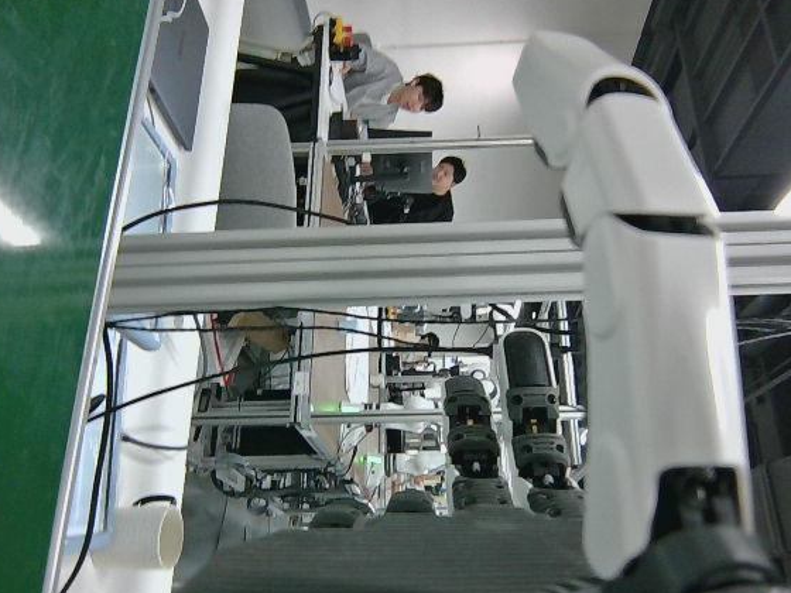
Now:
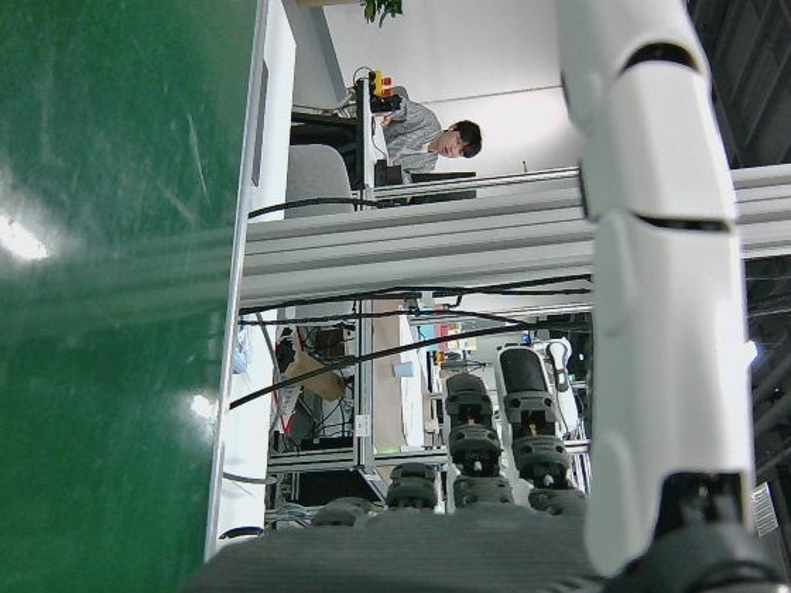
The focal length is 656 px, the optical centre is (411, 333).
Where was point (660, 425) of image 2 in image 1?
on the gripper
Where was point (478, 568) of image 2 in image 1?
on the gripper
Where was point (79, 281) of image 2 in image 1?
out of view
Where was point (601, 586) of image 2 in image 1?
on the gripper
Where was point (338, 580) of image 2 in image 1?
on the gripper
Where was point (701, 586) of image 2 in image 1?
on the gripper
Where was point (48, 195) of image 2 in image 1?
out of view
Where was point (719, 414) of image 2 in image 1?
on the gripper
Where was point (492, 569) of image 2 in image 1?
on the gripper
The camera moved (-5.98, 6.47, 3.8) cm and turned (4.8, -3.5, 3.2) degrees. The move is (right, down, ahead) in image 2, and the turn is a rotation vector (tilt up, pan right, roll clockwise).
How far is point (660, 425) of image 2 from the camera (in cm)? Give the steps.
Match in image 1: it moves with the camera, so can't triangulate
Depth by eye ≈ 6.9 cm
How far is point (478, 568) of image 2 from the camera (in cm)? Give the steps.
Match in image 1: it moves with the camera, so can't triangulate
Depth by eye ≈ 8.7 cm
